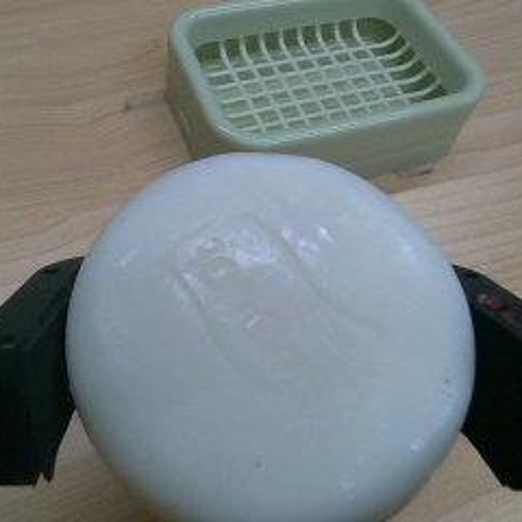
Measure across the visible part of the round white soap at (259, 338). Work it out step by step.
True size ≈ 6.1 cm
Edges: (68, 338), (470, 338)
Apparent size = 470 − 68 = 402 px
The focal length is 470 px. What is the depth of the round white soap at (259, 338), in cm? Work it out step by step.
Depth = focal length × true size ÷ apparent size = 470 × 6.1 ÷ 402 = 7.1 cm
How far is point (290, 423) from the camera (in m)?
0.06
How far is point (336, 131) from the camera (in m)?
0.17
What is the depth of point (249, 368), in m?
0.07
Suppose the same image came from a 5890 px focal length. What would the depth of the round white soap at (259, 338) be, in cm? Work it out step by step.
Depth = focal length × true size ÷ apparent size = 5890 × 6.1 ÷ 402 = 89.4 cm
